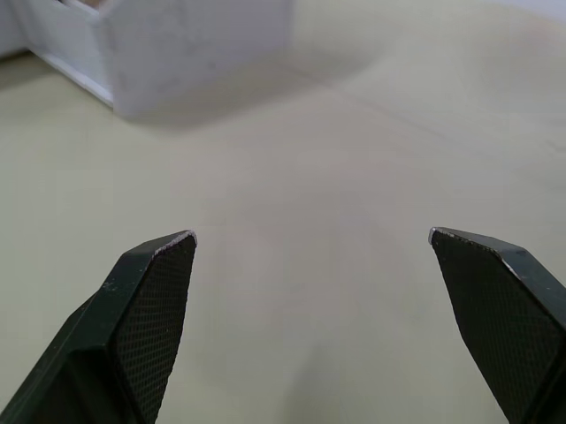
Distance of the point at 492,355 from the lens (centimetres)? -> About 7 centimetres.
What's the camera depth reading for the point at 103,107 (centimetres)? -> About 26 centimetres.
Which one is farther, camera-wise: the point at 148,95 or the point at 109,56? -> The point at 148,95.
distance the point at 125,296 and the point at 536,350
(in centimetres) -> About 7 centimetres.
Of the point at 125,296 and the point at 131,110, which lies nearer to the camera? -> The point at 125,296.
